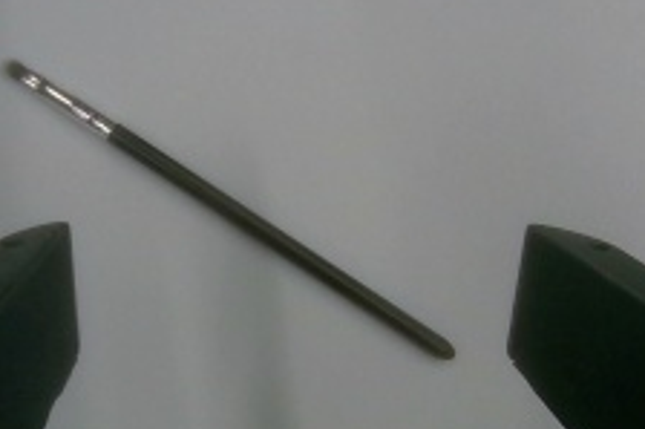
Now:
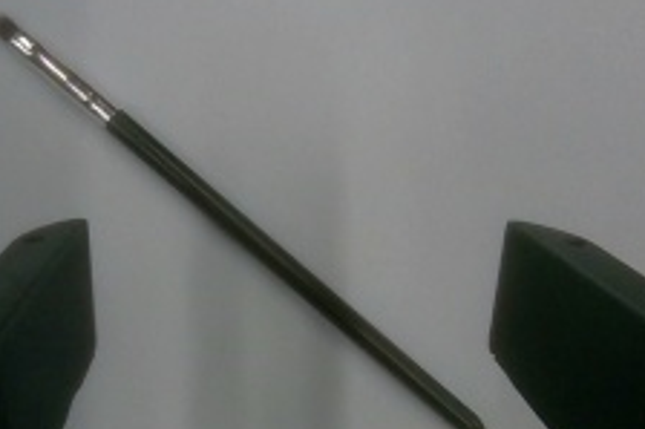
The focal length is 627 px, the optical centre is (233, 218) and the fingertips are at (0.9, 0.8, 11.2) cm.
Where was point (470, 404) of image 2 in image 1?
[442, 333]
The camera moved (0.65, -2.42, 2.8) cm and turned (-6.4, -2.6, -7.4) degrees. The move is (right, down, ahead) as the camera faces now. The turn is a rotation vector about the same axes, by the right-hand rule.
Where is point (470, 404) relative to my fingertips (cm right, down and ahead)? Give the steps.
Match in image 1: (442, 333)
Lens distortion: small
Without the rotation = (442, 333) rotated by (6.4, 2.6, 7.4) degrees = (458, 291)
Parallax in y = 291 − 404 = -113 px
Pixels from centre = 291 − 218 = 73 px
Depth = (focal length × move down − pixels from centre × move ahead) / parallax = (627 × (-2.42) − 73 × 2.8) / (-113) = (-1517.34 − 204.4) / (-113) = -1721.74 / (-113) = 15.2 cm
Right of the camera = (x − centre x) × depth / focal length = (470 − 233) × 15.2 / 627 = 5.7 cm
Down from the camera = (y − centre y) × depth / focal length = (404 − 218) × 15.2 / 627 = 4.5 cm
Offset = (right, down, depth) − fingertips = (5.7, 4.5, 15.2) − (0.9, 0.8, 11.2) = (4.8, 3.7, 4.0) cm
Would the fingertips close on that exact spot? no
